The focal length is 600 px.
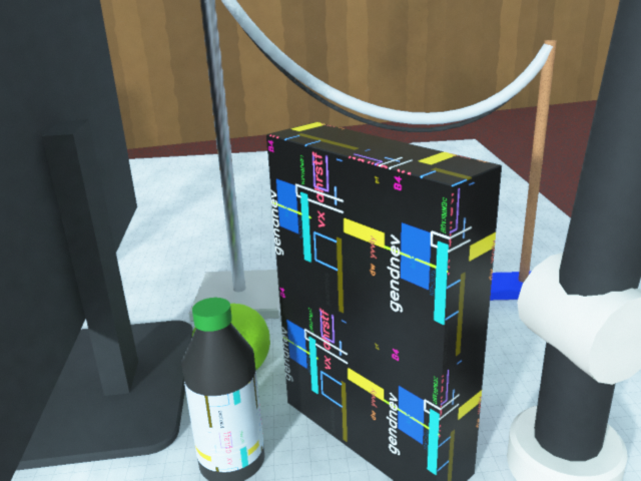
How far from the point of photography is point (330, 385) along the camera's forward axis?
0.54 metres

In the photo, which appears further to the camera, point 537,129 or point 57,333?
point 537,129

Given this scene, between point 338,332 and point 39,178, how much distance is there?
0.28m

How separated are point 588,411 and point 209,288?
503 mm

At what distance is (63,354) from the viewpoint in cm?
51.7

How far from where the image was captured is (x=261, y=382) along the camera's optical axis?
2.104ft

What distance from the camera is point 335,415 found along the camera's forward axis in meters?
0.55

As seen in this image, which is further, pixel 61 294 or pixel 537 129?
pixel 537 129

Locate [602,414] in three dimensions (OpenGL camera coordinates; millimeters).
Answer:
(219, -135, -458)

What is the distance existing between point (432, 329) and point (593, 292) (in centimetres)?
11.6

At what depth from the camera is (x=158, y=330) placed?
2.380ft

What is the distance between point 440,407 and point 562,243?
0.57 meters

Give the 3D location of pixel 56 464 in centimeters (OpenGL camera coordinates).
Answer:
(-23.6, -20.1, -54.3)

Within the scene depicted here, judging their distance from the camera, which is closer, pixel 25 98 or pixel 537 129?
pixel 25 98

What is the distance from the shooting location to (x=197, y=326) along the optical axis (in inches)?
18.54

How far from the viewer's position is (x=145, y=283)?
85.7 cm

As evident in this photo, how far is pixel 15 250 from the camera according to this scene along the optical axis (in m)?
0.44
